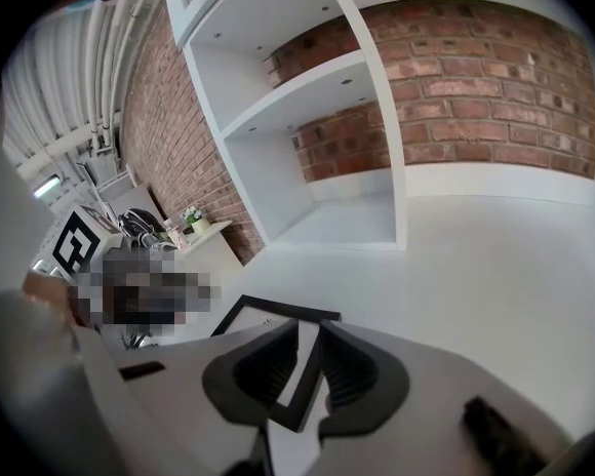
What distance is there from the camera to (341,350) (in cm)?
7.6

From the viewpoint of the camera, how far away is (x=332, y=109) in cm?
28.5

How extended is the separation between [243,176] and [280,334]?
0.965 feet

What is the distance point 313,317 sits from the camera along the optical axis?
0.16m

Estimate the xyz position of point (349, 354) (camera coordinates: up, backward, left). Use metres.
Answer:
(-0.063, -0.068, -0.027)

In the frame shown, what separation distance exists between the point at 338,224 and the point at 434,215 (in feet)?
0.65

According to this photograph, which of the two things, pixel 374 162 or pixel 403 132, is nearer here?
pixel 403 132

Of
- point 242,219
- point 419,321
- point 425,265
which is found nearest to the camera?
point 419,321

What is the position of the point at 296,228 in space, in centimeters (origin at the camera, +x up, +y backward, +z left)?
(2.3, -36.6, 0.1)

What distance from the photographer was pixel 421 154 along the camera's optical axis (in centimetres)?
32.9

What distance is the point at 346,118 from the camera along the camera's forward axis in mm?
380

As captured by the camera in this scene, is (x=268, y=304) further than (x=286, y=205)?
No

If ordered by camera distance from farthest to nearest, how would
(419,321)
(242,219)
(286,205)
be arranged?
1. (242,219)
2. (286,205)
3. (419,321)

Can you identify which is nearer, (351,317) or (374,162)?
(351,317)

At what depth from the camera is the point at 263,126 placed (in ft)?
0.89

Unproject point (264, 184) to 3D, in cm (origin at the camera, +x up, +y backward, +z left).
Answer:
(12.0, -33.5, 7.5)

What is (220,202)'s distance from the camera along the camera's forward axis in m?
0.92

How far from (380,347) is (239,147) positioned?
1.170 ft

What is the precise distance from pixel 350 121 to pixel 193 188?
3.584ft

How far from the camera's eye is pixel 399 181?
0.15 meters

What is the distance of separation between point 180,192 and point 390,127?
152.4cm

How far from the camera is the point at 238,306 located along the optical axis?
0.21 m

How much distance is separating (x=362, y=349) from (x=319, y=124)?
55.3 cm
